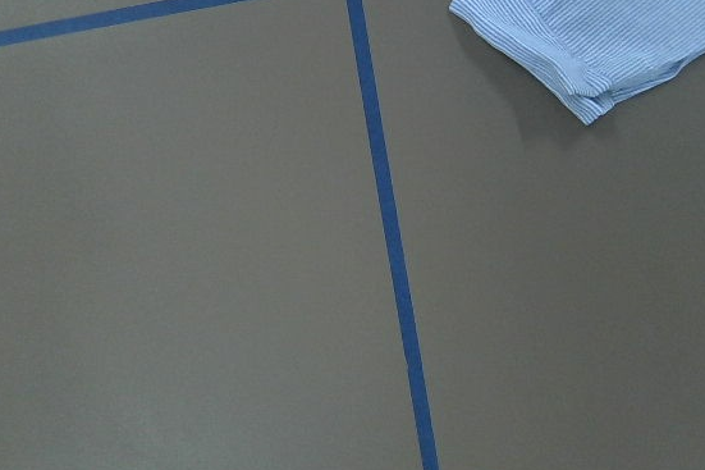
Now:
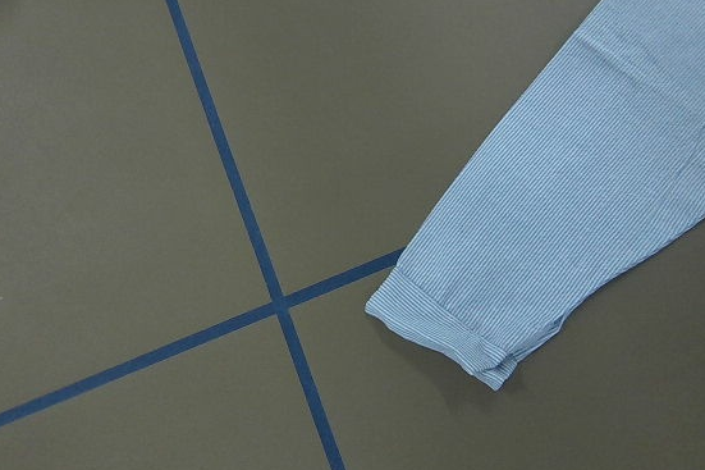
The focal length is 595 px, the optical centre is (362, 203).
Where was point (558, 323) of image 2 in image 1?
[676, 67]
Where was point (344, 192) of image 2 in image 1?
out of view
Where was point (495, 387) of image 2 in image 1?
[588, 121]
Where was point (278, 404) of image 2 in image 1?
[324, 90]
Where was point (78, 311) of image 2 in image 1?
out of view
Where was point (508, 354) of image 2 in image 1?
[611, 88]
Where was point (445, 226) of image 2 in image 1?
out of view
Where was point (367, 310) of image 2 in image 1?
[453, 7]
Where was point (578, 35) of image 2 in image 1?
out of view
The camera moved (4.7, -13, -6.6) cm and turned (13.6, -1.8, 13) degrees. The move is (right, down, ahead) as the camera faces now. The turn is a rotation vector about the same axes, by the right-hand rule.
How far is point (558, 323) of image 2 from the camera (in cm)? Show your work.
Same point in image 1: (676, 67)
Lens distortion: small
With the camera's turn undone = (676, 67) rotated by (-13.6, 1.8, -13) degrees = (665, 141)
Disparity in y = 141 − 323 = -182 px
Pixels from centre = 141 − 203 = -62 px
Depth = (focal length × move down − pixels from centre × move ahead) ÷ disparity = (595 × (-13) − (-62) × (-6.6)) ÷ (-182) = (-7735 − 409.2) ÷ (-182) = -8144.2 ÷ (-182) = 44.7 cm
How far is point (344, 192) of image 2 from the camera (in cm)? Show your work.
Same point in image 1: out of view, so can't triangulate
Depth ≈ 49.0 cm
